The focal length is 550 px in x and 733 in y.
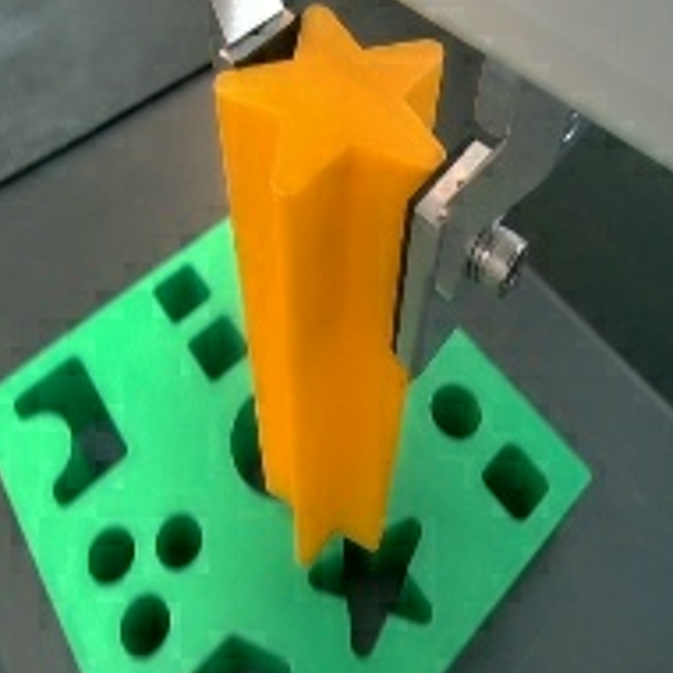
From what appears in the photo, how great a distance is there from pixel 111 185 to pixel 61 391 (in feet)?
0.569

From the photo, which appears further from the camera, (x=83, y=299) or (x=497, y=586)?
(x=83, y=299)

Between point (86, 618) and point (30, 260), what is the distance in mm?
240

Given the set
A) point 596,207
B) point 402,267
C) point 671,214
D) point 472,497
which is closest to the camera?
point 402,267

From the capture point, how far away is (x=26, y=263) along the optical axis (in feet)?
1.291

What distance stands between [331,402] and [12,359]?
286 millimetres

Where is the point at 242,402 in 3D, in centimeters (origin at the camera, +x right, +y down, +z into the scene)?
(-4.9, 2.6, 28.8)

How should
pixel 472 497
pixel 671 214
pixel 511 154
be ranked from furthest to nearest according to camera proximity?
pixel 671 214
pixel 472 497
pixel 511 154

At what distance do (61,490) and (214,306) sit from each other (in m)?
0.109

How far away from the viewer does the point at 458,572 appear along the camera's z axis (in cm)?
25.2

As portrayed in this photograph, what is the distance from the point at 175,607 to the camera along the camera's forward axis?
0.237 metres

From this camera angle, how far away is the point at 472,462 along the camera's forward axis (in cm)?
27.8

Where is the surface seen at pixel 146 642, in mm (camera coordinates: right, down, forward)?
(-93, 113, 260)

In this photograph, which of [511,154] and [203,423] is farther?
[203,423]

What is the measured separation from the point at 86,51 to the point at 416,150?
0.432 m

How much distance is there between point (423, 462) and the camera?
0.277 m

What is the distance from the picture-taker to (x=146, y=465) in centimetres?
26.9

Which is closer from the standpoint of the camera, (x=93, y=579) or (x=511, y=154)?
(x=511, y=154)

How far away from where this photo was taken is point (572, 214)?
0.366 m

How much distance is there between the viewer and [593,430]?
34.6 centimetres

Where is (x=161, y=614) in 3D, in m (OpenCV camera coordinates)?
(-0.084, 0.099, 0.254)

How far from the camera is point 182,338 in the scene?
30.6cm

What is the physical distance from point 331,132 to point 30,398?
0.244 meters
